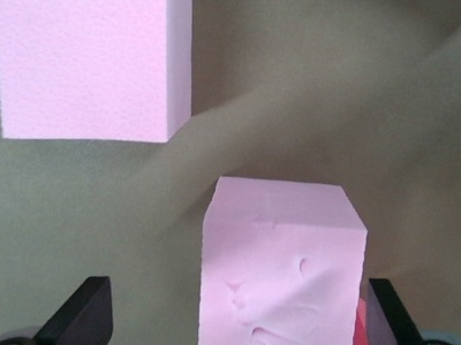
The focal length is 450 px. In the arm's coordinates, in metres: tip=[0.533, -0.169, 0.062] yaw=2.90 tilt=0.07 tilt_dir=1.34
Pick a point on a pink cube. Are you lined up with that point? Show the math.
Pink cube: at (280, 276)
Spot straight below the gripper: (239, 297)
Gap right in the picture: about 0.016 m
Gap up in the picture: about 0.008 m
Picture right, in the arm's axes = (cos(yaw), sin(yaw)) = (cos(2.90), sin(2.90)) = (-0.971, 0.239)
Picture up, in the arm's axes = (-sin(yaw), cos(yaw)) = (-0.239, -0.971)
Move = gap right * picture right + gap up * picture up = 0.016 * (-0.971, 0.239) + 0.008 * (-0.239, -0.971) = (-0.017, -0.004) m
Goal = tip + move = (0.533, -0.169) + (-0.017, -0.004) = (0.516, -0.173) m
Length of the move = sqrt((-0.017)^2 + (-0.004)^2) = 0.017 m
Lined up (within 0.02 m)? 0.017 < 0.02, so yes
